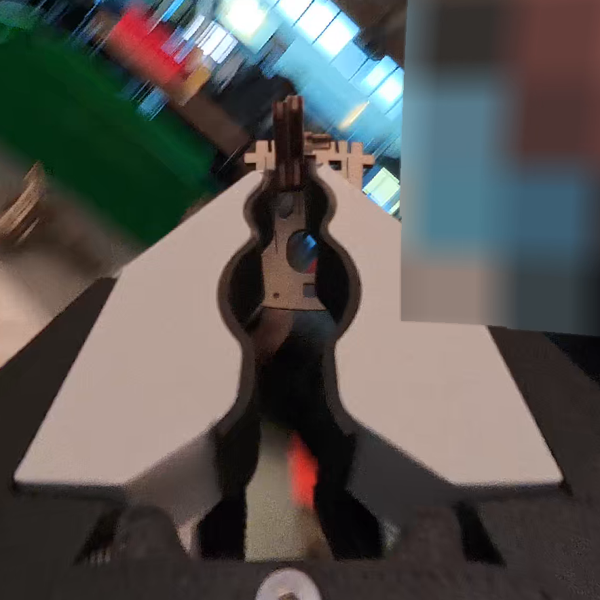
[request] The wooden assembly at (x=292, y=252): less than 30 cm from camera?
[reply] Yes.
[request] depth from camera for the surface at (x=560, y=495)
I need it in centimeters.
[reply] Depth: 6.6 cm.
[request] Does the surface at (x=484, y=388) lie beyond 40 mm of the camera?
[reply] Yes.
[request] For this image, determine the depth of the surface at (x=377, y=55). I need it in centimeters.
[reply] 470.0 cm or so.
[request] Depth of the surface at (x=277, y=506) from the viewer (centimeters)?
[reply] 38.9 cm.
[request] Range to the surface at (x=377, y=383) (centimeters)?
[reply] Looks like 7.8 cm.
